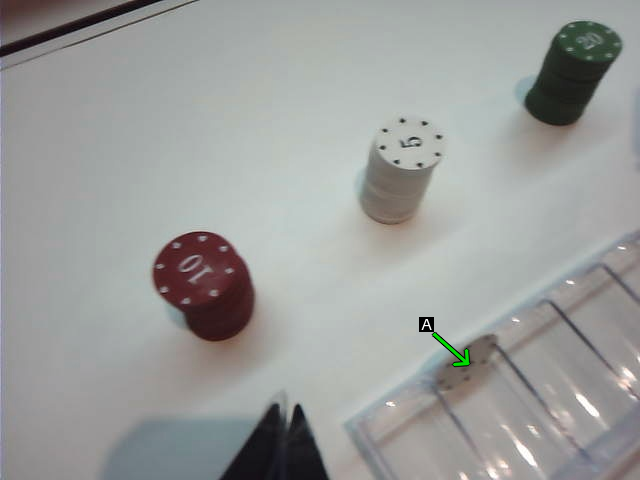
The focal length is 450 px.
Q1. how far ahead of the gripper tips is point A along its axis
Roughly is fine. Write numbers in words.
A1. Ten centimetres.

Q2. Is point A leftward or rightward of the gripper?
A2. Right.

